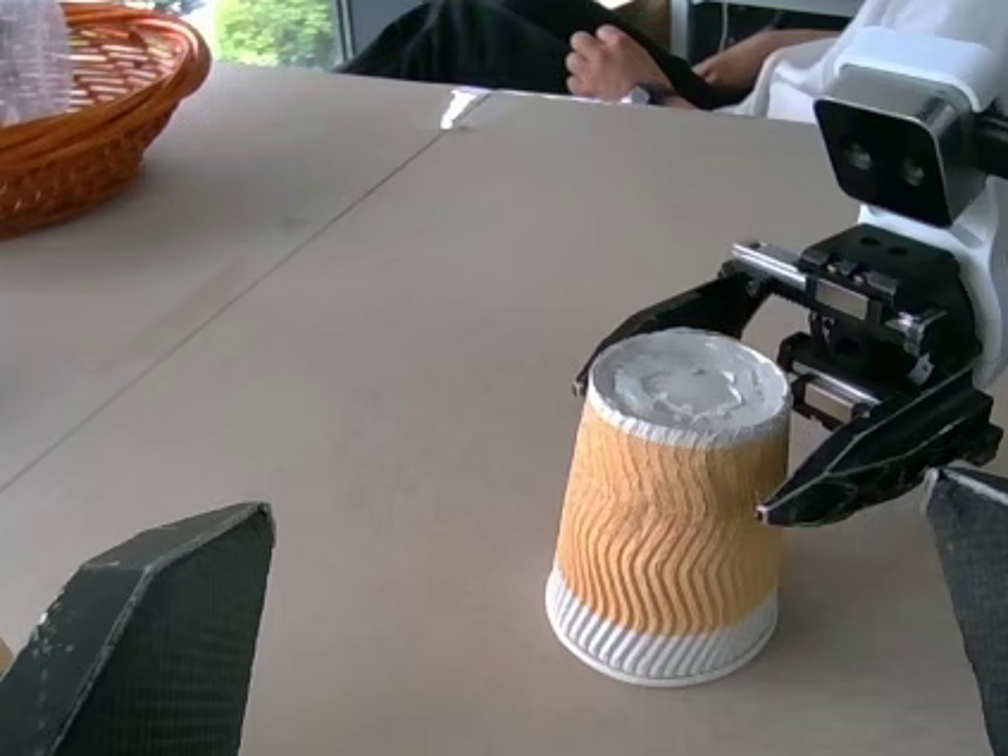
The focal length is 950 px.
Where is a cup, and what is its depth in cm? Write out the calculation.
Pixel: (666, 573)
Edges: (657, 686), (679, 329)
Size in pixels = sqrt((679 - 657)**2 + (686 - 329)**2) = 358 px
Actual size ~ 10.1 cm
Distance = focal length * actual size / size in pixels = 950 * 10.1 / 358 = 26.8 cm
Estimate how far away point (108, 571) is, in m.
0.076
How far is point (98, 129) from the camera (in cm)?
48.3
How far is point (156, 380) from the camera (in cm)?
39.8
